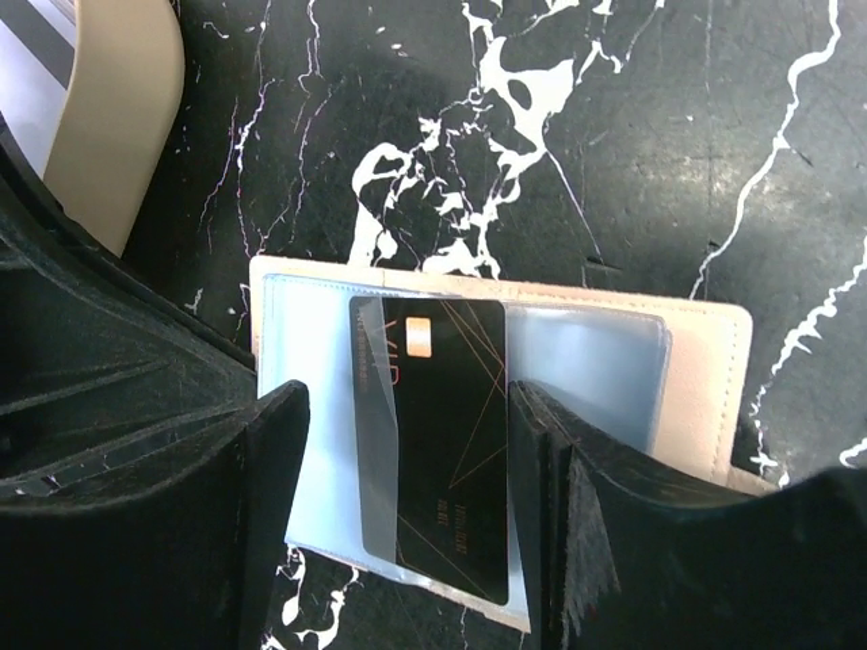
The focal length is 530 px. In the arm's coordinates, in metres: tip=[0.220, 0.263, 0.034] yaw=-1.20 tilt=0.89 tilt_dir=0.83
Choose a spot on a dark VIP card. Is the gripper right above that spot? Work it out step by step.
Dark VIP card: pixel (447, 344)
Where the gripper would land: (416, 385)
Gap right in the picture ≈ 0.010 m
Gap up in the picture ≈ 0.012 m
Picture right, in the arm's axes = (cos(yaw), sin(yaw)) = (cos(-1.20), sin(-1.20)) = (0.362, -0.932)
Picture up, in the arm's axes = (-sin(yaw), cos(yaw)) = (0.932, 0.362)
Move = gap right * picture right + gap up * picture up = 0.010 * (0.362, -0.932) + 0.012 * (0.932, 0.362) = (0.015, -0.005) m
New position = tip + move = (0.220, 0.263) + (0.015, -0.005) = (0.235, 0.258) m
Length of the move = sqrt(0.015^2 + (-0.005)^2) = 0.016 m
Lined up (within 0.02 m)? 0.016 < 0.02, so yes
